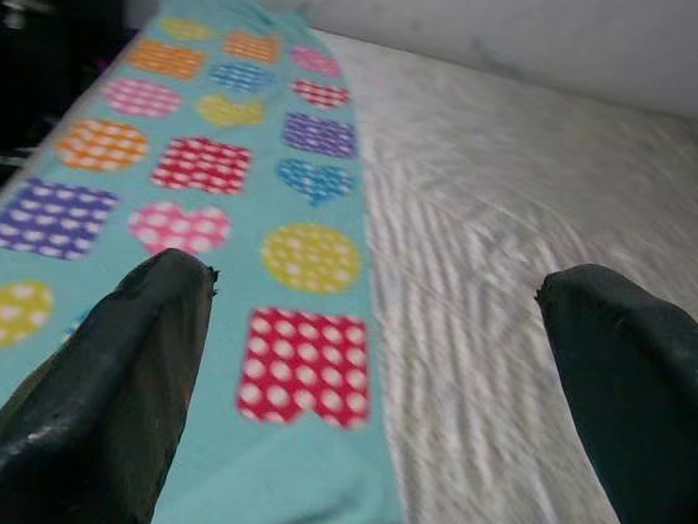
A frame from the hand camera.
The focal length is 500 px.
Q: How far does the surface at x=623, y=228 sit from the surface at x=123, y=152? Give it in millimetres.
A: About 849 millimetres.
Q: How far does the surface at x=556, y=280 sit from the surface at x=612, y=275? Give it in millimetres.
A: About 11 millimetres.
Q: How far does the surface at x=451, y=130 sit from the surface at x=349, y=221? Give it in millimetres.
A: About 448 millimetres.
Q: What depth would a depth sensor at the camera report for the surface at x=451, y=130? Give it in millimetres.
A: About 1054 millimetres.
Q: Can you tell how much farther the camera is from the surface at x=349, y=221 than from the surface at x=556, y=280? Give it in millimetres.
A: About 629 millimetres.
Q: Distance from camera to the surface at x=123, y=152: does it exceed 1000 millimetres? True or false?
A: False.
